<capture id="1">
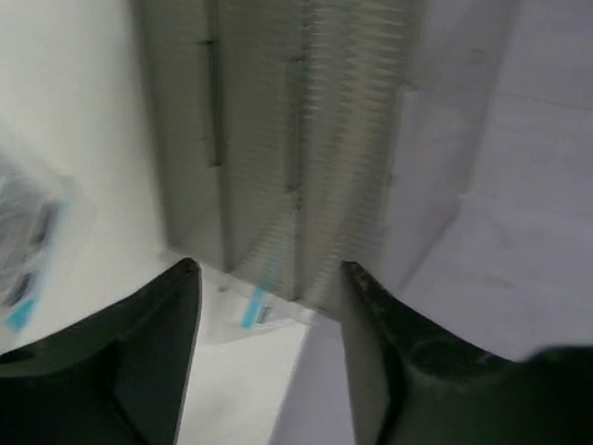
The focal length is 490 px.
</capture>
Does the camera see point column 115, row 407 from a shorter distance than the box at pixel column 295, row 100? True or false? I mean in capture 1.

True

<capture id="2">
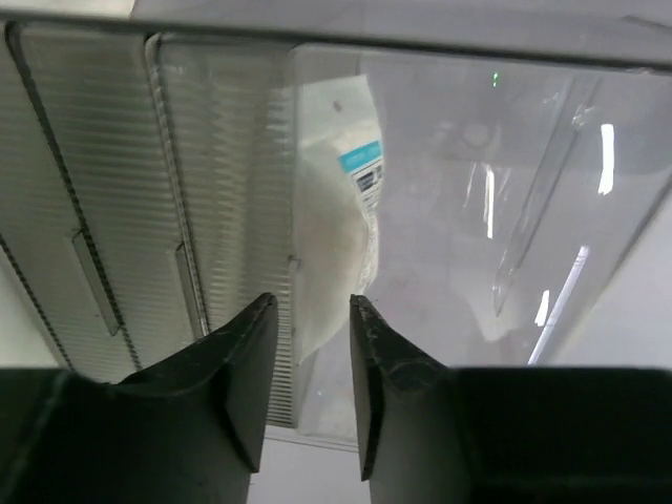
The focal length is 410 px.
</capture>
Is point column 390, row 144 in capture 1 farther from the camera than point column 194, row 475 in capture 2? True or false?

True

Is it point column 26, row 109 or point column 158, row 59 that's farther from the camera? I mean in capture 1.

point column 158, row 59

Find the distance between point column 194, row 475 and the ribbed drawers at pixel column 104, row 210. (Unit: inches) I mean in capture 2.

6.4

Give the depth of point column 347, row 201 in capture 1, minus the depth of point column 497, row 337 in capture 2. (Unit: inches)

-4.7

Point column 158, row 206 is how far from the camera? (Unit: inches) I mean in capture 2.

7.3

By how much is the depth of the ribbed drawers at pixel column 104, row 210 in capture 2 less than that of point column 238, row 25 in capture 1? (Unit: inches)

1.6

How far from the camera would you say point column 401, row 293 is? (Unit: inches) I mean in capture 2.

14.7

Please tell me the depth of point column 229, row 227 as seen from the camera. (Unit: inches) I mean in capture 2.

7.4

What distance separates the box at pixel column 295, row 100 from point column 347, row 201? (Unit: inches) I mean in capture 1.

2.3

